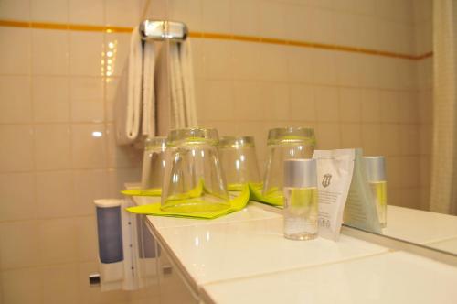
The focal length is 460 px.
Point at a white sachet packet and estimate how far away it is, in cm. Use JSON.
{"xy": [333, 189], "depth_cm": 45.9}
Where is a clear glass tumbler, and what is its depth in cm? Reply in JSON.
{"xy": [193, 172], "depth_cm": 62.7}
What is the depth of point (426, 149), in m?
0.45
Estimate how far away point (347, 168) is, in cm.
45.1
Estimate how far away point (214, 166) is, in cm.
63.1
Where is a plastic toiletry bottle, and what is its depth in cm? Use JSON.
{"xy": [300, 199], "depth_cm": 45.2}
